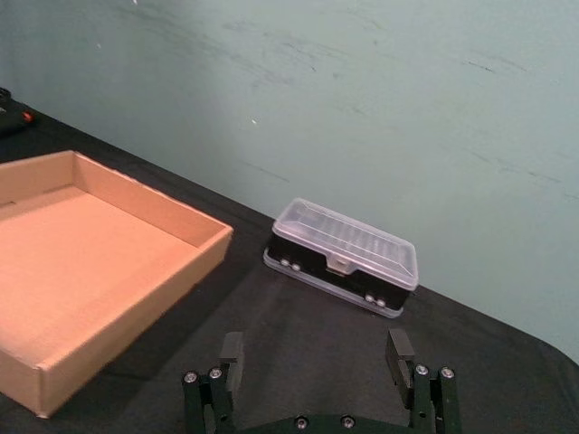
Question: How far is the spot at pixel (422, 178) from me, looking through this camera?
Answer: About 654 mm.

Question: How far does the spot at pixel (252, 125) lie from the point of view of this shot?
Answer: About 733 mm.

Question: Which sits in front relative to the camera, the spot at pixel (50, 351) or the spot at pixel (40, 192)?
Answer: The spot at pixel (50, 351).

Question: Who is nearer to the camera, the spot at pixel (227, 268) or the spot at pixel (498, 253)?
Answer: The spot at pixel (227, 268).

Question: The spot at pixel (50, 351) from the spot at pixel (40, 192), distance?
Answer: About 203 mm.

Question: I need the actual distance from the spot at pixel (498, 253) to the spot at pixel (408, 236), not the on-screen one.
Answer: About 161 mm.

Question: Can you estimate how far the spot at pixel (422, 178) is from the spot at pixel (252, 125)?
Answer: About 351 mm.

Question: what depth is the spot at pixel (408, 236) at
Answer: About 701 mm.

